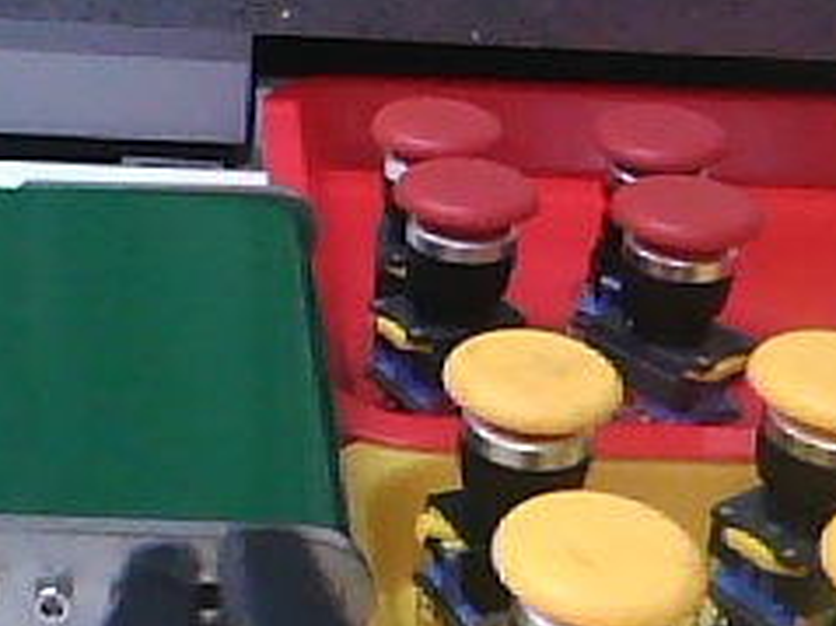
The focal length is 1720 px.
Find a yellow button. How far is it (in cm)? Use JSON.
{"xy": [603, 564], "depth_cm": 31.1}
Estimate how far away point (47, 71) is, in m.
0.636
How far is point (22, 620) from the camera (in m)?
0.324
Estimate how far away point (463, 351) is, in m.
0.379
